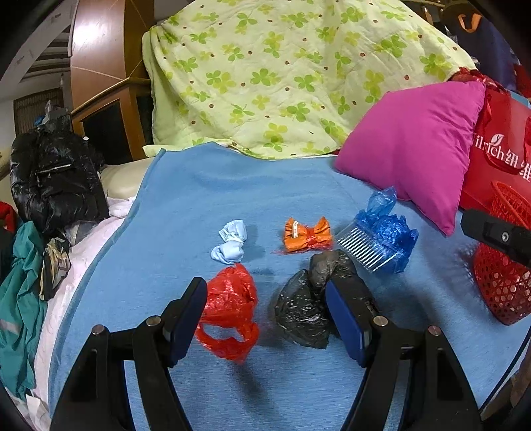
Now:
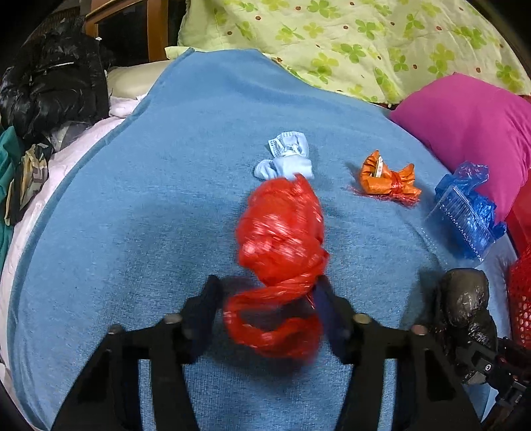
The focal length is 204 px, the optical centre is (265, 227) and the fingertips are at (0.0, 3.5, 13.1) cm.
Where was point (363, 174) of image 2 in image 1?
[286, 237]
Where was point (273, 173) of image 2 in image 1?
[221, 255]
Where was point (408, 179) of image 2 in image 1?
[322, 230]
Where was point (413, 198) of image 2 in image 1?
[326, 243]
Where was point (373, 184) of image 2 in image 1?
[289, 244]
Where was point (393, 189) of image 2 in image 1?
[308, 242]
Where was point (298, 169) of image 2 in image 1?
[232, 251]
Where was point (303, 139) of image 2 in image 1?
[240, 225]
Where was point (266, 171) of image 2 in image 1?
[217, 255]
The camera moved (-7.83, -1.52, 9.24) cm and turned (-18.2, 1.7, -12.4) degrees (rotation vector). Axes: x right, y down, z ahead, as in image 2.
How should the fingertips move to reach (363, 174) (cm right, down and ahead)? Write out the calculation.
Match in image 1: (286, 237)
Lens distortion: too large to triangulate
Depth: about 19.3 cm
Right of the camera: about 10.4 cm
Down from the camera: about -5.6 cm
From the fingertips = (right, down, depth) - fingertips = (10.4, -5.6, 19.3) - (0.0, 3.5, 13.1) = (10.4, -9.1, 6.2) cm
Is that point where the fingertips would close? no
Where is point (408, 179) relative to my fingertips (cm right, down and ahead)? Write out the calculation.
Match in image 1: (322, 230)
Lens distortion: too large to triangulate
Depth: about 18.1 cm
Right of the camera: about 15.9 cm
Down from the camera: about -5.3 cm
From the fingertips = (right, down, depth) - fingertips = (15.9, -5.3, 18.1) - (0.0, 3.5, 13.1) = (15.9, -8.8, 5.0) cm
Is that point where the fingertips would close? no
